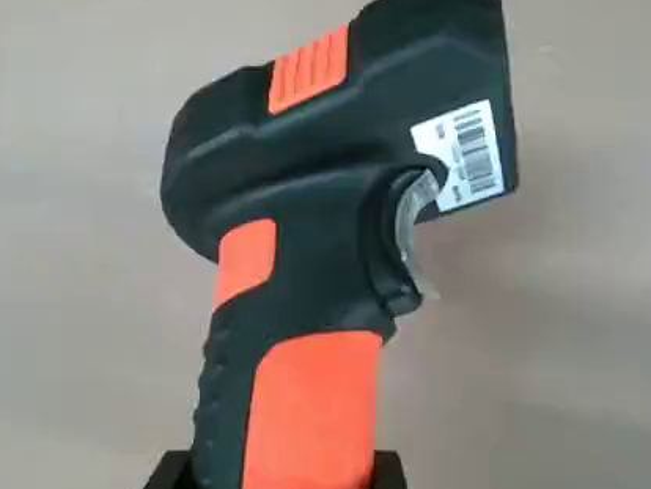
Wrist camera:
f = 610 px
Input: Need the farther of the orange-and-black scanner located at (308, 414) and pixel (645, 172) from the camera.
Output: Pixel (645, 172) lies farther out.
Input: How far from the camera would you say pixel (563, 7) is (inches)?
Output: I'd say 11.8 inches.
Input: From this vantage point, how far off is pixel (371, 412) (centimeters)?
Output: 12.7 centimeters, roughly.
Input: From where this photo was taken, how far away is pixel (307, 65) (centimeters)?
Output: Around 14.1 centimeters.
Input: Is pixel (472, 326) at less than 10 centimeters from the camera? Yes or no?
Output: No
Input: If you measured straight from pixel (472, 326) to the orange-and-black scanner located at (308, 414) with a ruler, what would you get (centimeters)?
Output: approx 20.1 centimeters
